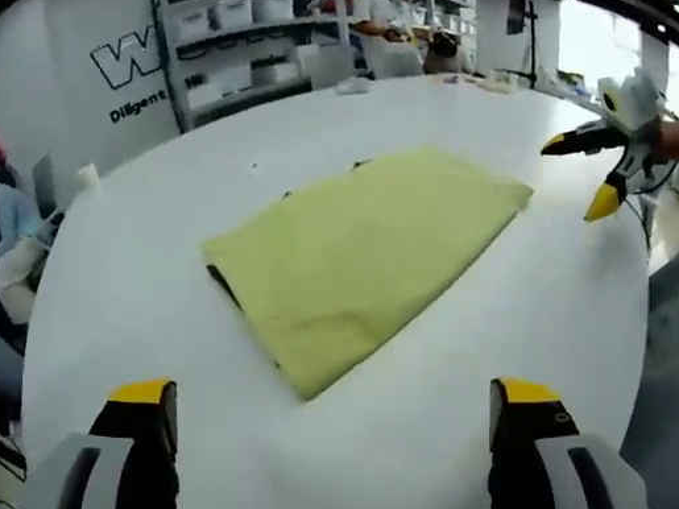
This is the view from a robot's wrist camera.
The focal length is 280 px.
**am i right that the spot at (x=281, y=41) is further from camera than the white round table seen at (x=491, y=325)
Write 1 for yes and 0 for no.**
1

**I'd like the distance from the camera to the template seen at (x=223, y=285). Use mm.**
About 245mm.

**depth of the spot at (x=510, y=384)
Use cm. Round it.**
Estimated at 9cm.

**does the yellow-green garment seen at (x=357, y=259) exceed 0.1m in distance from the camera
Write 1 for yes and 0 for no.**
1

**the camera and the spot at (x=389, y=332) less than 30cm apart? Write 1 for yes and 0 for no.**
1

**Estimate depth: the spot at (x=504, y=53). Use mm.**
It's 3111mm away.

